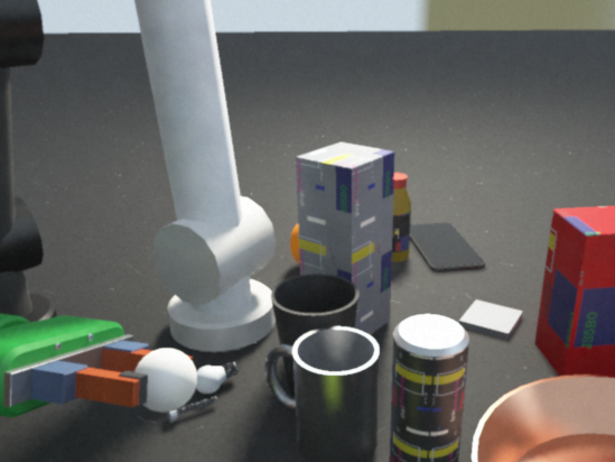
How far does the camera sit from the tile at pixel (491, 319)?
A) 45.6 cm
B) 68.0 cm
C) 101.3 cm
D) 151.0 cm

B

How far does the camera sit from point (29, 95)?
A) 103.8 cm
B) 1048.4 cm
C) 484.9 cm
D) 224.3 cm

D

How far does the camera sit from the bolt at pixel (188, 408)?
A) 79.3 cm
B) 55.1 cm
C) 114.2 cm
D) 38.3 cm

B

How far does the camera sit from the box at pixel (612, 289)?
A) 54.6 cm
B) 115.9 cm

A

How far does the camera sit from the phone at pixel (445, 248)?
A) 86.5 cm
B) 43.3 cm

A

